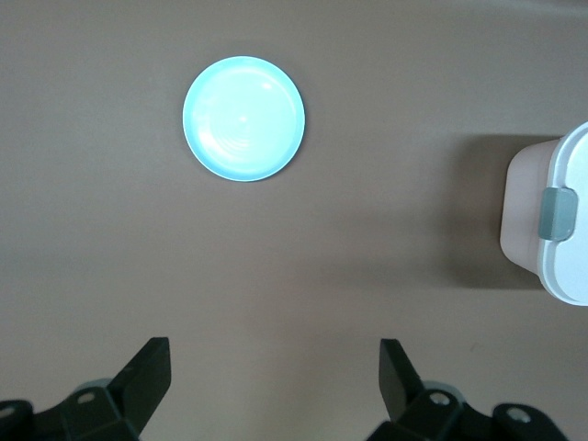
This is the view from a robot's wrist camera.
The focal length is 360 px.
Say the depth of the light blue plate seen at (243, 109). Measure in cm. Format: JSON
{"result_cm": 54.9}
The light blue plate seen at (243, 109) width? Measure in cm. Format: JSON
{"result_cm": 18.4}
